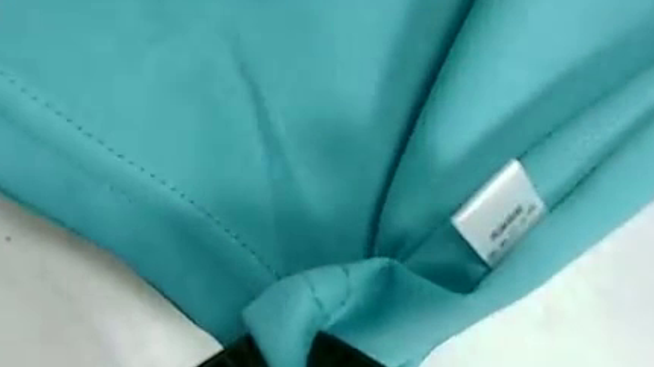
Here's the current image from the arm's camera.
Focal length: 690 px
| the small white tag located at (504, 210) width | 0.018 metres |
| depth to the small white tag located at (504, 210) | 0.146 metres |
